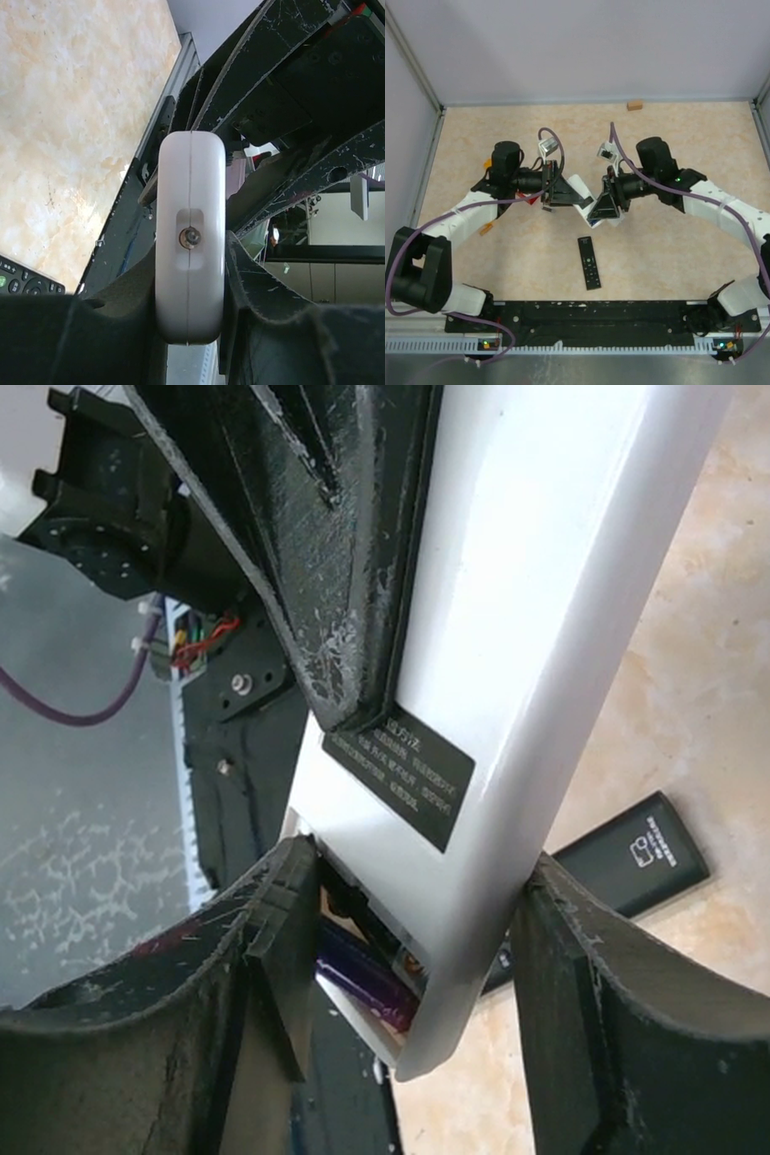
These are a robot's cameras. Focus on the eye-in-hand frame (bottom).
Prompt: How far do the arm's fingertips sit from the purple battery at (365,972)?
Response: 2.6 cm.

